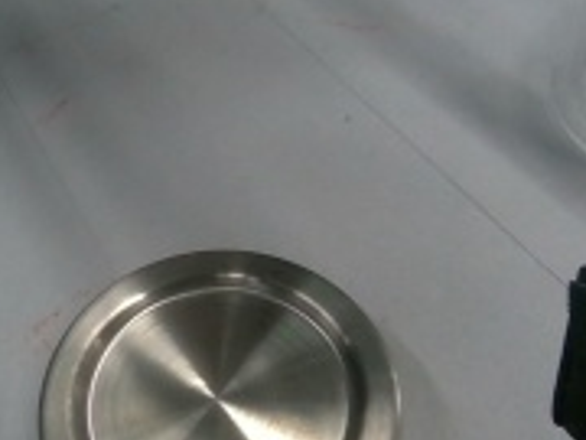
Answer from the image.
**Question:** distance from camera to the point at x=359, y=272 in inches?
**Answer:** 7.1 inches

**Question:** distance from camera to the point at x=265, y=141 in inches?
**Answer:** 8.3 inches

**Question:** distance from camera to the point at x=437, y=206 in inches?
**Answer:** 7.7 inches

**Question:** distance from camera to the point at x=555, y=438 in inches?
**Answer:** 6.1 inches

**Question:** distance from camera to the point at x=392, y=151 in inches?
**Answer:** 8.2 inches

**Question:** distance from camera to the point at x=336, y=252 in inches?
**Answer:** 7.3 inches

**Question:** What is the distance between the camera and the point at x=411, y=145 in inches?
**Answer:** 8.3 inches

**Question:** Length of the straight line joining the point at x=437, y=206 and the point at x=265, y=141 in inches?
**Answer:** 2.1 inches

